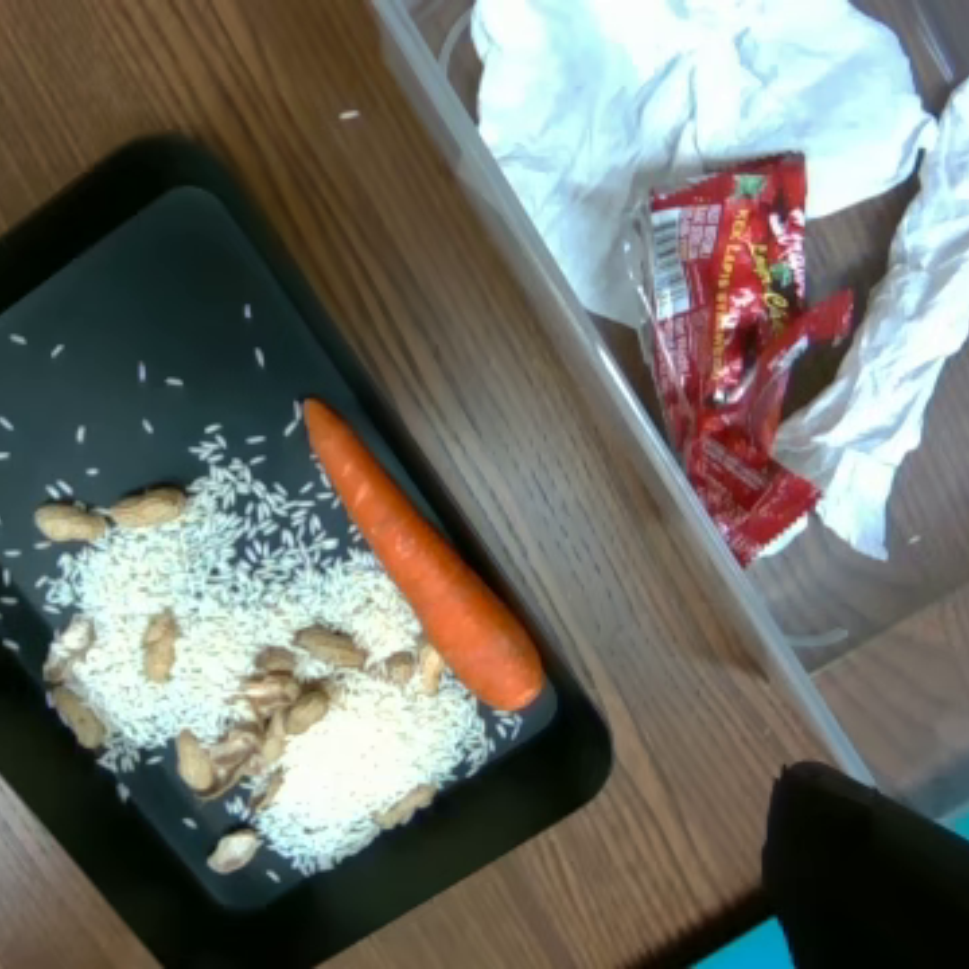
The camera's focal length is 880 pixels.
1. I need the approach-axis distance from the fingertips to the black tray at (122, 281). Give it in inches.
9.5 in.
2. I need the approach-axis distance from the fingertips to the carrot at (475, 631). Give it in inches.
7.4 in.
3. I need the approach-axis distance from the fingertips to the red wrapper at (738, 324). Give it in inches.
8.6 in.
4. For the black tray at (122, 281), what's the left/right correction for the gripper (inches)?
Left 3.3 in.
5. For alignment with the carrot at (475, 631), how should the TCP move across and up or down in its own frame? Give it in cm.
Right 4.2 cm; down 11.1 cm.
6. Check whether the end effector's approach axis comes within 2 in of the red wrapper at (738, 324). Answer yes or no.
No.
